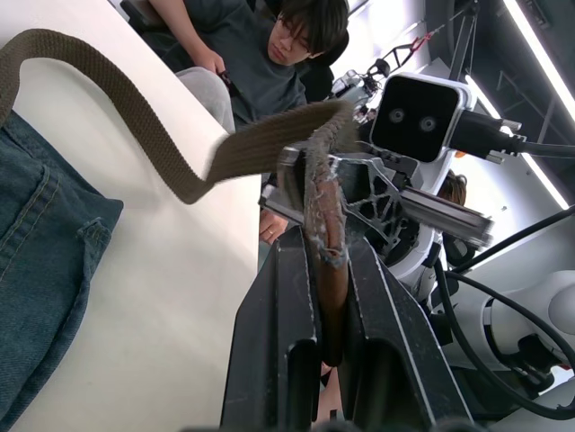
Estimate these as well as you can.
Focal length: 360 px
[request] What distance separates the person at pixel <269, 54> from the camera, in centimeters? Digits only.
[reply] 119.9
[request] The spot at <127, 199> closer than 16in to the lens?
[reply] yes
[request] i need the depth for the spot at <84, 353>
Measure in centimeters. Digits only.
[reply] 19.2
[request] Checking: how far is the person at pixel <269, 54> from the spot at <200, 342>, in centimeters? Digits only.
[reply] 112.8
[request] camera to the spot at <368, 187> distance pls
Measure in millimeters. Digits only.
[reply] 140
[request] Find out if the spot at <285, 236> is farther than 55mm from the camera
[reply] yes
